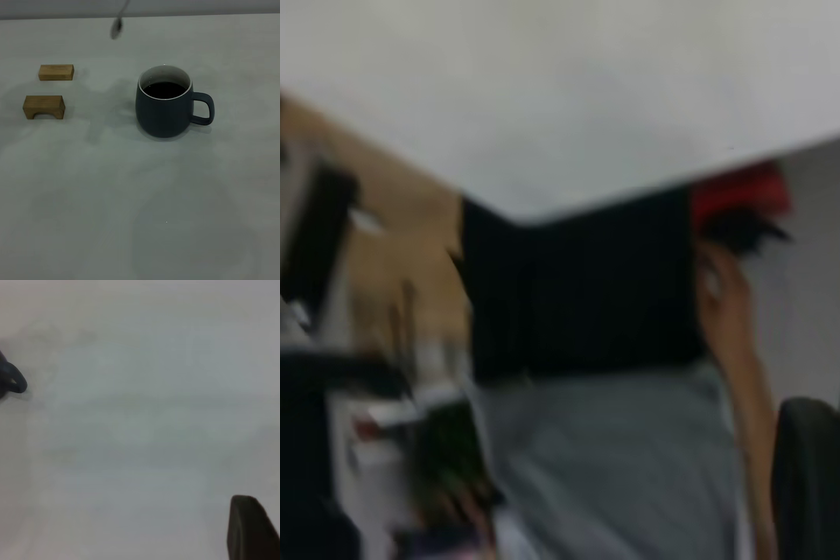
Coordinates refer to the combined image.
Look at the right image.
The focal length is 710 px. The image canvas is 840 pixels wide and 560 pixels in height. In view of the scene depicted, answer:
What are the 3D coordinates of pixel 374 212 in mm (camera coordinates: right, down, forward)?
(-661, -239, 2595)

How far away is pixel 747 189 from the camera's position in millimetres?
1436

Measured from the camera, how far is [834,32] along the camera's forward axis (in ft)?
1.602

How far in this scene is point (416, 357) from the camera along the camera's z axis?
4637mm

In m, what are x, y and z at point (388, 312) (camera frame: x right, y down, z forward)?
(-0.935, 0.177, 3.977)

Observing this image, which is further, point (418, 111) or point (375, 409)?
point (375, 409)

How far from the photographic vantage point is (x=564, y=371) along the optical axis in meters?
0.927

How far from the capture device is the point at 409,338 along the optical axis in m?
4.361

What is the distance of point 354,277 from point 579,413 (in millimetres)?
2591

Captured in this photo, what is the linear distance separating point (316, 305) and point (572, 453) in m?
0.920

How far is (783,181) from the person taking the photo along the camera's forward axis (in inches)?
58.07

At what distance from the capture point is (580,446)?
2.931 feet

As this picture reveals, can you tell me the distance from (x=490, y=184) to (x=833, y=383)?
1.034m

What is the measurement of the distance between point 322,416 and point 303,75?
0.818 ft

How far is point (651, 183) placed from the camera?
70.5 cm

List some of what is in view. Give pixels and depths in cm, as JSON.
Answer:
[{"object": "person", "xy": [596, 385], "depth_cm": 91.3}]

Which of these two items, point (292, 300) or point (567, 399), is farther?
point (292, 300)

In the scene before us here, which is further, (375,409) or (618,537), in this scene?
(375,409)
